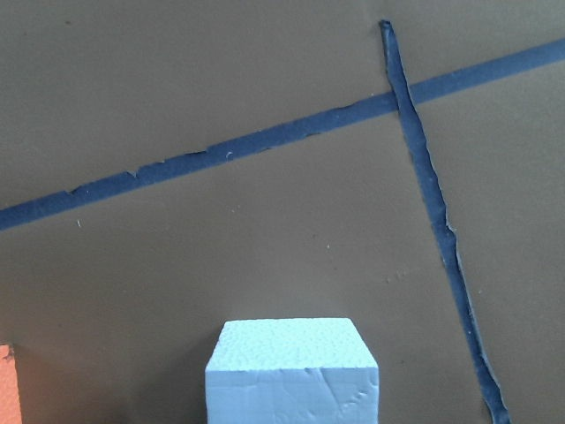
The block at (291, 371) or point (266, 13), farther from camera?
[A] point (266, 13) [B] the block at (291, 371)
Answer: A
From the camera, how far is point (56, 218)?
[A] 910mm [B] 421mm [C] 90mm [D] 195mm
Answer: D
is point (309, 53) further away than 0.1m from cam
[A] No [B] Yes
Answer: B
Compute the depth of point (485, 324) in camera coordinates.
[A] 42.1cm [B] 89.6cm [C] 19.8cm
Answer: C
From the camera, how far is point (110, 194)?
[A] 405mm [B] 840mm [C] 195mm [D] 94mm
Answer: C
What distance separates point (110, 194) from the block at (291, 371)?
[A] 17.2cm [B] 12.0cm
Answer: B
